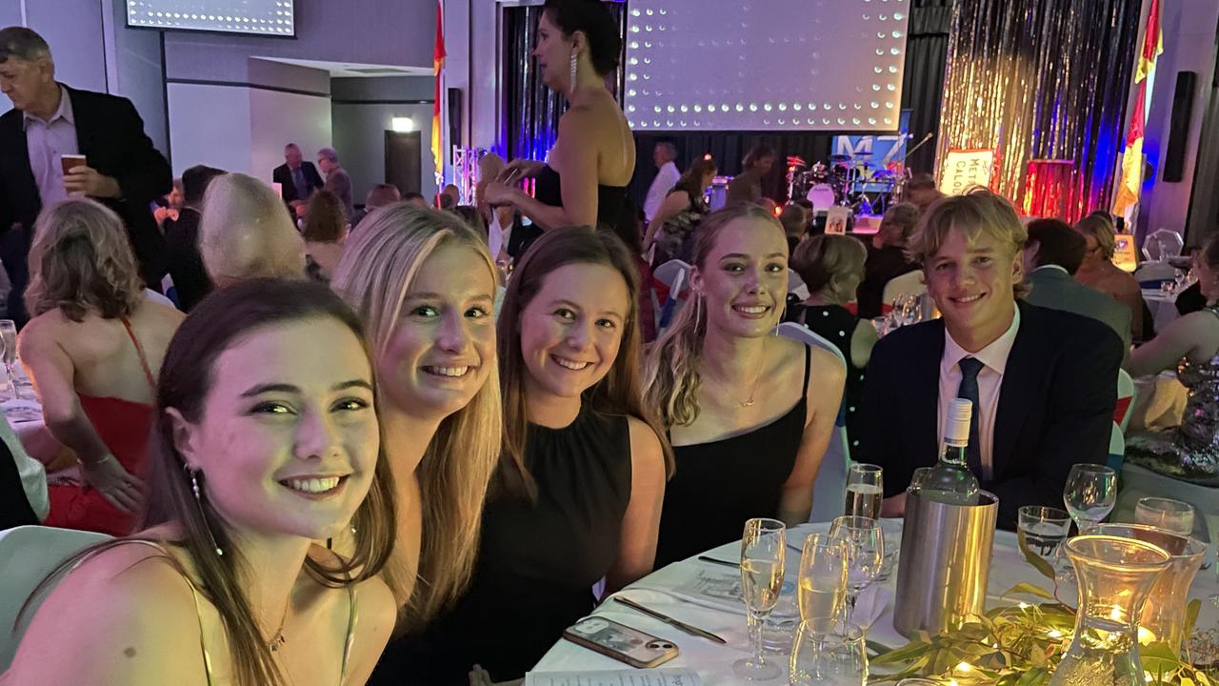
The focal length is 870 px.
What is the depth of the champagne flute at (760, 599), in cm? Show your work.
Opposite edges: (764, 518), (756, 681)
True span ≈ 25.5 cm
Span in the image = sqrt((764 - 756)^2 + (681 - 518)^2) = 163 px
Depth = focal length * true span / span in the image = 870 * 25.5 / 163 = 136.1 cm
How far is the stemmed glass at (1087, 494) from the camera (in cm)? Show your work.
Opposite edges: (1082, 463), (1082, 533)
True span ≈ 14.1 cm
Span in the image = 533 - 463 = 70 px
Depth = focal length * true span / span in the image = 870 * 14.1 / 70 = 175.2 cm
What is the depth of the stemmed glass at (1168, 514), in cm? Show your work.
Opposite edges: (1135, 507), (1194, 521)
True span ≈ 10.9 cm
Span in the image = sqrt((1194 - 1135)^2 + (521 - 507)^2) = 61 px
Depth = focal length * true span / span in the image = 870 * 10.9 / 61 = 155.5 cm
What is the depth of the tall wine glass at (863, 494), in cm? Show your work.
Opposite edges: (863, 463), (863, 517)
True span ≈ 10.9 cm
Span in the image = 517 - 463 = 54 px
Depth = focal length * true span / span in the image = 870 * 10.9 / 54 = 175.6 cm
